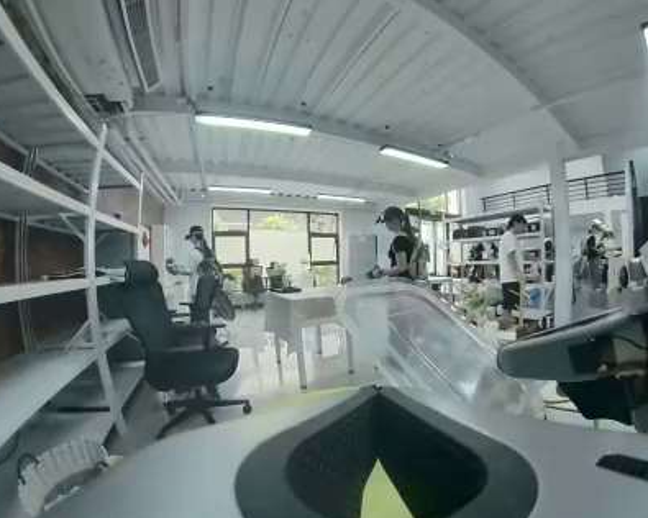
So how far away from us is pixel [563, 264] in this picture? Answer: Roughly 2.80 metres.
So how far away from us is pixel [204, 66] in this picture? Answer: Roughly 2.06 metres.
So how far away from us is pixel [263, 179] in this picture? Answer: Roughly 4.91 metres.
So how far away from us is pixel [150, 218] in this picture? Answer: Roughly 4.73 metres.
